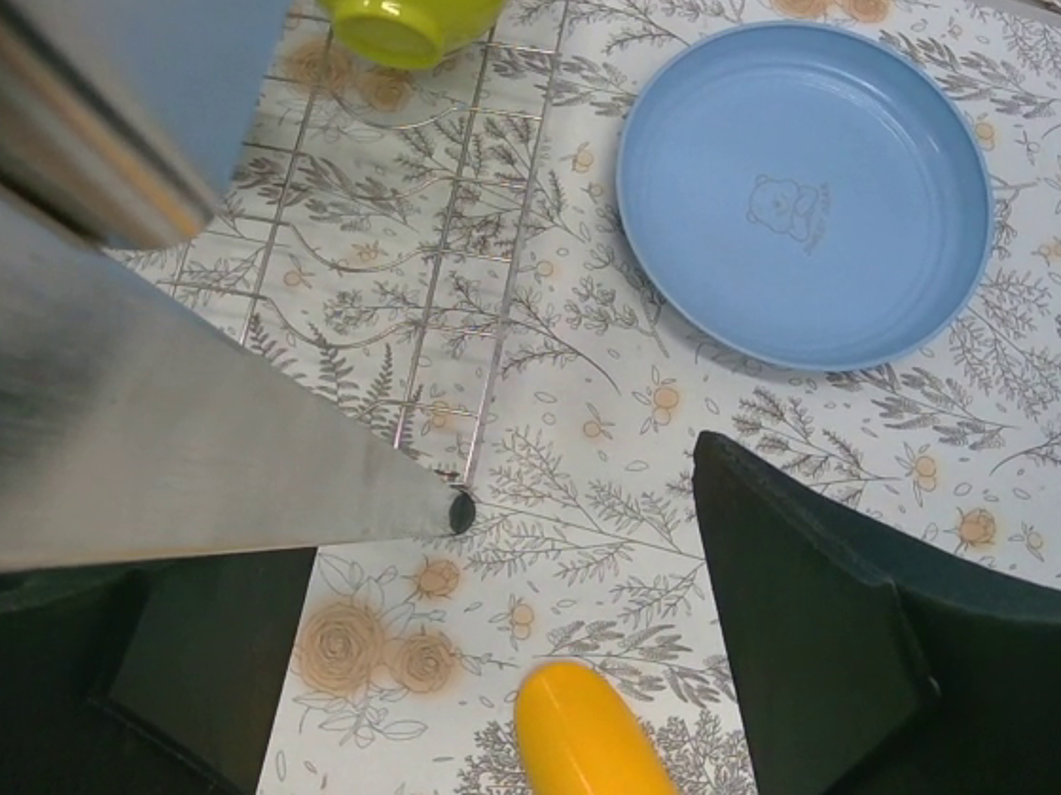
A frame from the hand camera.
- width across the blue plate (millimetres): 200
